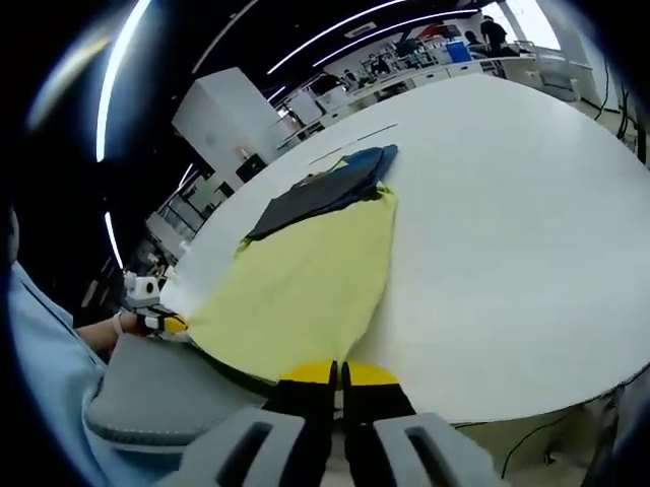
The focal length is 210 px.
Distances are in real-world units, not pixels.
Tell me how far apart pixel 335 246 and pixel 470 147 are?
0.775 ft

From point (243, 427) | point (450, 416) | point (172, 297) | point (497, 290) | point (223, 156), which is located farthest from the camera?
point (223, 156)

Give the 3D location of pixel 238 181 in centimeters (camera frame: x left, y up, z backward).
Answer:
(153.2, 121.3, -292.8)

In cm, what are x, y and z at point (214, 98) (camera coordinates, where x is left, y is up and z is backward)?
(157.8, 207.7, -184.8)

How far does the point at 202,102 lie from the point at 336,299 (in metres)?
3.336

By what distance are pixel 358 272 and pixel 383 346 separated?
7.4cm

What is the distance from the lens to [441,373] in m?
0.105

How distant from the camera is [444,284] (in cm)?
14.4

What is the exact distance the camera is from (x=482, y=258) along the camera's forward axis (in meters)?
0.135

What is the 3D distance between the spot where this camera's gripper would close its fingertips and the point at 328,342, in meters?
0.036

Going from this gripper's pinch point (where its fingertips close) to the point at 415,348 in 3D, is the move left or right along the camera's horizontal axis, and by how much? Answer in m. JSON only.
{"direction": "right", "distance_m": 0.042}

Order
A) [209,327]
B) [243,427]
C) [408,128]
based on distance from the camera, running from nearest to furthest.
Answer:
[243,427]
[209,327]
[408,128]

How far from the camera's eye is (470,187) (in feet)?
0.610

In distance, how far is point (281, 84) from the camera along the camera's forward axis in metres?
4.126

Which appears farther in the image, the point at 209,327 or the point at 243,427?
the point at 209,327

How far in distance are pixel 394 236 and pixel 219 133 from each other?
319.3 cm

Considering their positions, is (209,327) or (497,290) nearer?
(497,290)

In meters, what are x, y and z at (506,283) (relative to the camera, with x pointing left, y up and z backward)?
(-0.116, -0.017, -0.112)

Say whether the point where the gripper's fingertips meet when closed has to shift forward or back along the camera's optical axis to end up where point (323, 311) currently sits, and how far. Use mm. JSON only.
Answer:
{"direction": "forward", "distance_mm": 55}

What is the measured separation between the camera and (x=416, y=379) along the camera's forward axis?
11.2 cm

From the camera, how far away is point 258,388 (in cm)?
17.6

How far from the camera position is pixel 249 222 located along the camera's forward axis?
0.577 metres

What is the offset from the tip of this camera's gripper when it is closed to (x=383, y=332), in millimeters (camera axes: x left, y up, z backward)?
(-23, 1, -21)

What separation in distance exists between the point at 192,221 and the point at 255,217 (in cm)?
605.9

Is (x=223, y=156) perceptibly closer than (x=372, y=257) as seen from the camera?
No

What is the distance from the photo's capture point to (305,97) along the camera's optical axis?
1836 millimetres

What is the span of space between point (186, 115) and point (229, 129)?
988 mm
